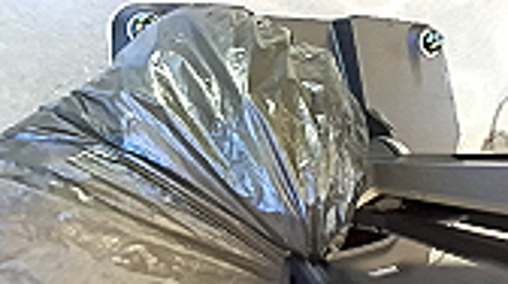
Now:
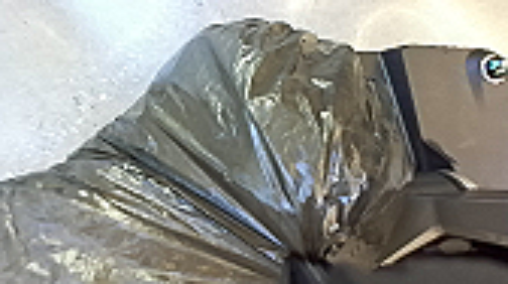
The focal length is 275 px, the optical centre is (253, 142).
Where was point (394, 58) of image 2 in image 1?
[344, 28]
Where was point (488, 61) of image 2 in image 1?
[426, 34]
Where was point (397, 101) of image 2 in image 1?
[346, 70]
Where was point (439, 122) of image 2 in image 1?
[380, 92]
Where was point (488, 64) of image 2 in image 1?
[425, 37]
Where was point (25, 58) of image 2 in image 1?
out of view
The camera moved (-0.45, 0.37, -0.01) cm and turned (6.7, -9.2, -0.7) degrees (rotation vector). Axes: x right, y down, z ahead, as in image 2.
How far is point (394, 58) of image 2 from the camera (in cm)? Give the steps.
In image 1: (344, 28)
Lens distortion: small
Without the rotation = (344, 28) rotated by (-6.7, 9.2, 0.7) degrees = (392, 59)
Parallax in x = 392 − 394 = -2 px, too small to triangulate
Estimated depth ≈ 48.0 cm
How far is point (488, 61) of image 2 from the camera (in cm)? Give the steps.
In image 1: (426, 34)
Lens distortion: small
Without the rotation = (426, 34) rotated by (-6.7, 9.2, 0.7) degrees = (487, 61)
Parallax in x = 487 − 488 = -1 px, too small to triangulate
Estimated depth ≈ 52.5 cm
